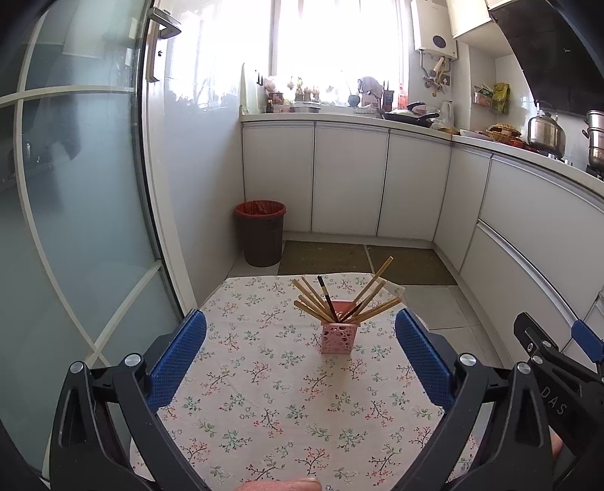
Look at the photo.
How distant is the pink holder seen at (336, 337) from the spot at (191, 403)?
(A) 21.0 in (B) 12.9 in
(B)

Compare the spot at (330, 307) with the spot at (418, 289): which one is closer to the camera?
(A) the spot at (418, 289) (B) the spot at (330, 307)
(B)

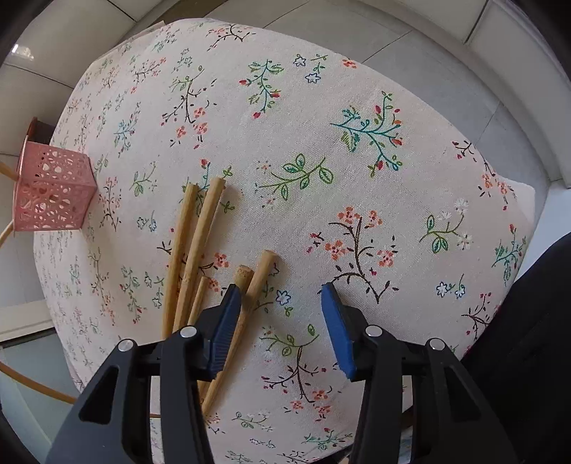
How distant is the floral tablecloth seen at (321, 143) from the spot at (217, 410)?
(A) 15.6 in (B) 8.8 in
(B)

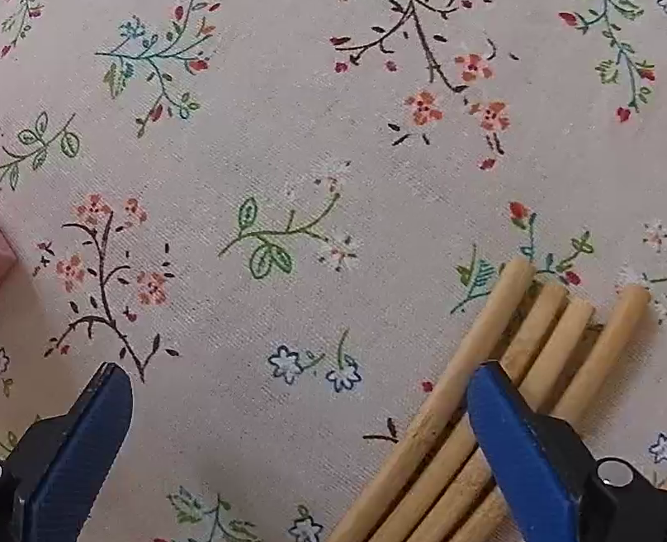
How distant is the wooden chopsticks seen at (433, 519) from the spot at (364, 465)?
0.9 in

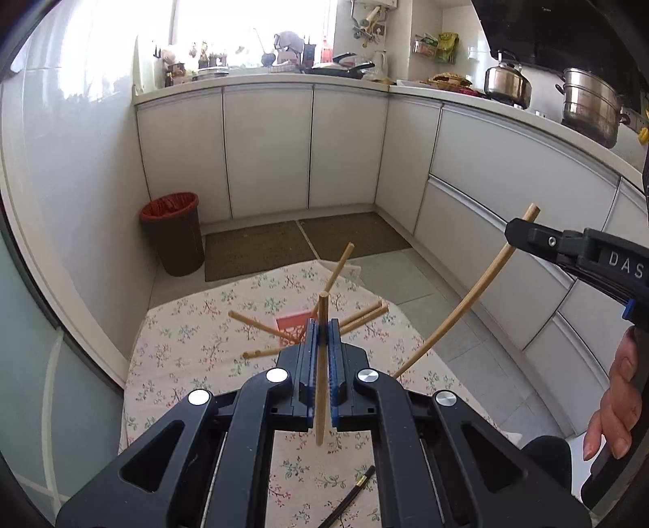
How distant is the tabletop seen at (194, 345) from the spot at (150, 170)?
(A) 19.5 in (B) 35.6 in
(B)

